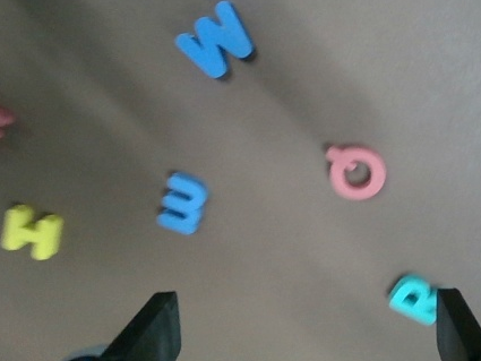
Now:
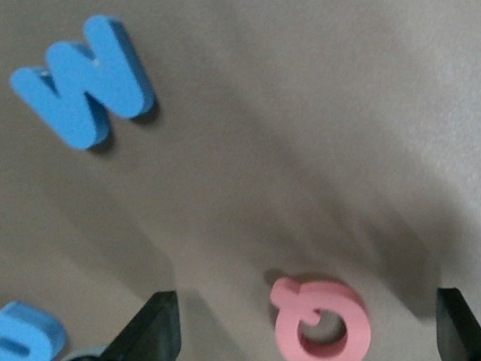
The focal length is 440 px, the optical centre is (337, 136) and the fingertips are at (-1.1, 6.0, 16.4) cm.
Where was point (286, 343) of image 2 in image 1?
[336, 181]
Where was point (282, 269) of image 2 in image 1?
[332, 142]
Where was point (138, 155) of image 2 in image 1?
[246, 79]
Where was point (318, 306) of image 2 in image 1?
[355, 159]
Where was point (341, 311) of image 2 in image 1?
[368, 162]
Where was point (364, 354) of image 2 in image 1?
[383, 184]
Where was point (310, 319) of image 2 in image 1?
[350, 166]
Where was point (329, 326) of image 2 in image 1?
[361, 172]
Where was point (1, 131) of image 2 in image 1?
[167, 71]
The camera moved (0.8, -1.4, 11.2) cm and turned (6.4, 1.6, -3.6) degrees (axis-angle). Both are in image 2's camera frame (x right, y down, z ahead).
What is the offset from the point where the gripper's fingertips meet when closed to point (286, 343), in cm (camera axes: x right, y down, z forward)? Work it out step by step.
In image 1: (336, 181)
Lens distortion: small
With the camera's turn undone = (336, 181) rotated by (-6.4, -1.6, 3.6) degrees = (319, 231)
Parallax in y = 231 − 343 = -112 px
Pixels from centre = 231 − 136 = 95 px
Depth = (focal length × move down − pixels from centre × move ahead) / parallax = (440 × (-1.4) − 95 × 11.2) / (-112) = (-616 − 1064) / (-112) = -1680 / (-112) = 15.0 cm
Right of the camera = (x − centre x) × depth / focal length = (286 − 337) × 15.0 / 440 = -1.7 cm
Down from the camera = (y − centre y) × depth / focal length = (343 − 136) × 15.0 / 440 = 7.1 cm
Offset = (right, down, depth) − fingertips = (-1.7, 7.1, 15.0) − (-1.1, 6.0, 16.4) = (-0.6, 1.1, -1.4) cm
Between the fingers? yes
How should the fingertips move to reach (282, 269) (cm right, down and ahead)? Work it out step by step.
In image 1: (332, 142)
Lens distortion: small
With the camera's turn undone = (332, 142) rotated by (-6.4, -1.6, 3.6) degrees = (318, 191)
Parallax in y = 191 − 269 = -78 px
Pixels from centre = 191 − 136 = 55 px
Depth = (focal length × move down − pixels from centre × move ahead) / parallax = (440 × (-1.4) − 55 × 11.2) / (-78) = (-616 − 616) / (-78) = -1232 / (-78) = 15.8 cm
Right of the camera = (x − centre x) × depth / focal length = (282 − 337) × 15.8 / 440 = -2.0 cm
Down from the camera = (y − centre y) × depth / focal length = (269 − 136) × 15.8 / 440 = 4.8 cm
Offset = (right, down, depth) − fingertips = (-2.0, 4.8, 15.8) − (-1.1, 6.0, 16.4) = (-0.9, -1.2, -0.6) cm
Between the fingers? maybe
